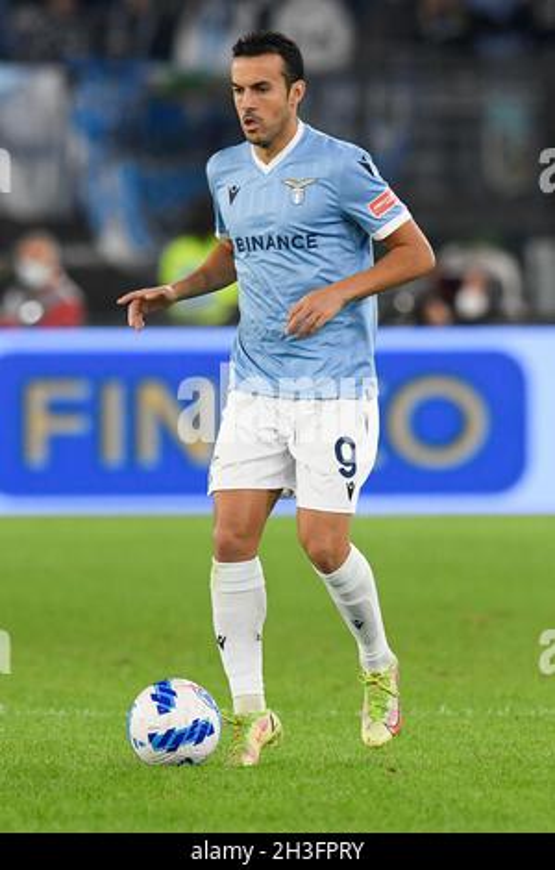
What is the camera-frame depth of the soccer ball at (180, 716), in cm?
681.2
